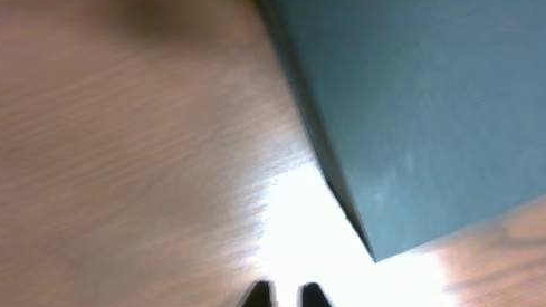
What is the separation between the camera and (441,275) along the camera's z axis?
0.23m

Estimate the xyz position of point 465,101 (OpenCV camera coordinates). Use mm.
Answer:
(64, -17, 118)

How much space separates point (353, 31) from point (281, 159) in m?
0.11

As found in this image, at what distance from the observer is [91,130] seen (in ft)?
0.65

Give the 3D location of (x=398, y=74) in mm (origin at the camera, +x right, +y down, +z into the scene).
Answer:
(40, -25, 115)

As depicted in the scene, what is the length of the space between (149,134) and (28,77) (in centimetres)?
6.3

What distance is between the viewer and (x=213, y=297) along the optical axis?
0.742 feet

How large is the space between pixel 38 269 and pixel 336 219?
0.586 ft

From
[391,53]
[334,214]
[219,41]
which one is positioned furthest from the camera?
[334,214]

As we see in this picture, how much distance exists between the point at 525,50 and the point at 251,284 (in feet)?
0.61

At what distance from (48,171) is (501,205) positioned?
21.9 cm

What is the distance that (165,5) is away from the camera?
18.4 cm

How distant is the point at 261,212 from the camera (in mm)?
214

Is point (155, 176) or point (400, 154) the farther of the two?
point (155, 176)

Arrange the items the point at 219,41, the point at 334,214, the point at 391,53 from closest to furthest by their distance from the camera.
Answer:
the point at 391,53, the point at 219,41, the point at 334,214

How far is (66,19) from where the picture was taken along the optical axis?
0.18 metres

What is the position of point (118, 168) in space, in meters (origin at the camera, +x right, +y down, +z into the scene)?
(-0.084, 0.008, 0.203)

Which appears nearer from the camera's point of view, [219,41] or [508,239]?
[219,41]

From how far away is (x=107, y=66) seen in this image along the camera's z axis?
19.0 cm

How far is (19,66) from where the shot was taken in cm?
18.7

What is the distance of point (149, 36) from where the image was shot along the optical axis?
0.616 feet

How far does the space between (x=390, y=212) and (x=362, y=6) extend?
0.07 m

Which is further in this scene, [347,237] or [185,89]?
[347,237]
